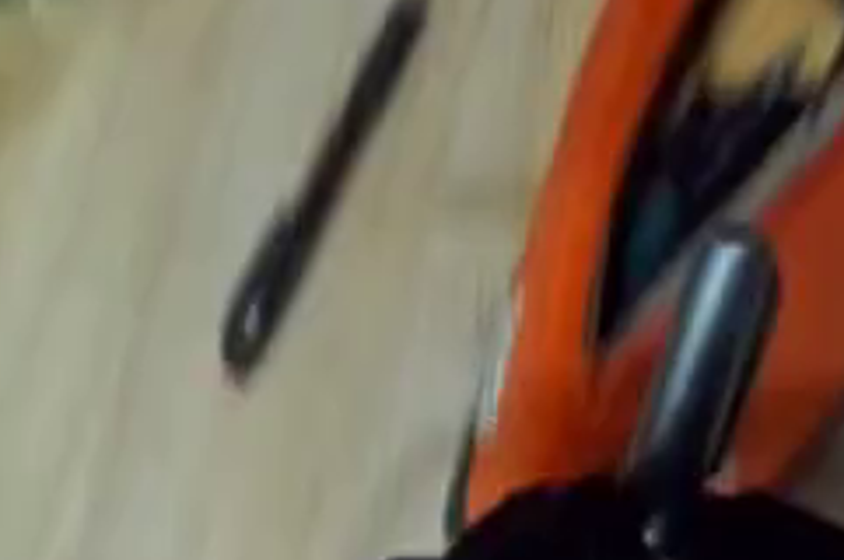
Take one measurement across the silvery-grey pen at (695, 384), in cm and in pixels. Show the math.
Physical size ≈ 1.2 cm
Edge pixels: (661, 375), (742, 398)
Size in the image = √((742 - 661)² + (398 - 375)²) = 84 px
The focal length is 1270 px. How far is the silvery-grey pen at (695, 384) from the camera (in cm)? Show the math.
Depth = focal length × physical size / size in the image = 1270 × 1.2 / 84 = 18.1 cm
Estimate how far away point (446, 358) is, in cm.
39.1
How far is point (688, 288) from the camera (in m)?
0.180
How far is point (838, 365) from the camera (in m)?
0.307
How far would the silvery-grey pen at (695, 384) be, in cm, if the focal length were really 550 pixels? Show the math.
Depth = focal length × physical size / size in the image = 550 × 1.2 / 84 = 7.9 cm
